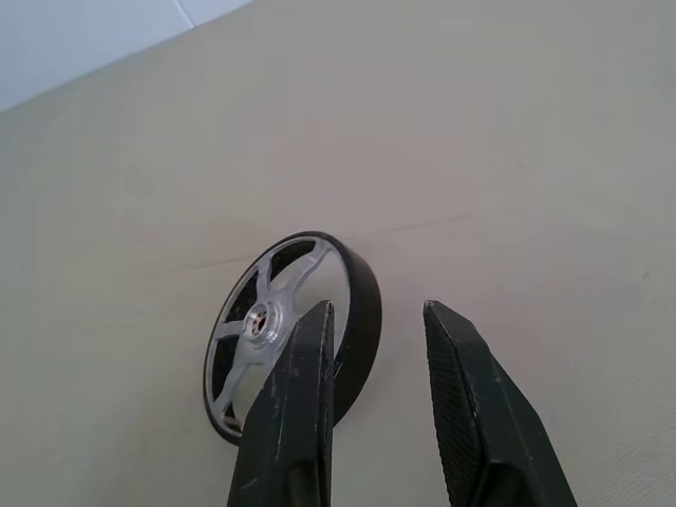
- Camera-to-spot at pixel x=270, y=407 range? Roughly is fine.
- About 0.07 m
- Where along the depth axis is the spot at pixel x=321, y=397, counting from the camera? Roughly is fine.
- About 0.07 m
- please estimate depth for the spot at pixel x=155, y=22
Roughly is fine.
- About 0.49 m
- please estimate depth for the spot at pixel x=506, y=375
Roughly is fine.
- About 0.07 m
